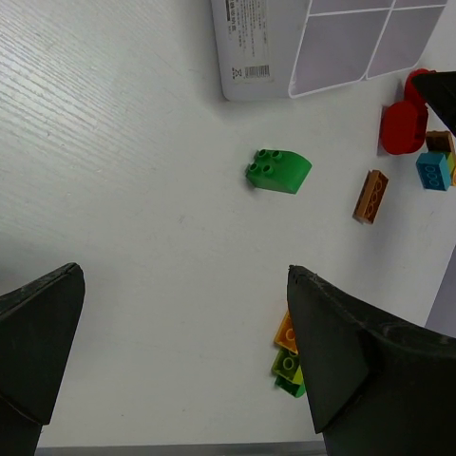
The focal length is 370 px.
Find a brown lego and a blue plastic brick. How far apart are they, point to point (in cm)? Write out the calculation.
Brown lego: pixel (373, 189), depth ~ 47.3 cm
Blue plastic brick: pixel (433, 166), depth ~ 53.7 cm
Gap in the image plane ~ 12.5 cm
Depth gap = 53.7 - 47.3 = 6.4 cm
Distance = sqrt(gap in the image plane**2 + depth gap**2) = sqrt(12.5**2 + 6.4**2) = 14.0 cm
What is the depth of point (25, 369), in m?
0.10
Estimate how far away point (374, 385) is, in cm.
7.5
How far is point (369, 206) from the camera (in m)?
0.47
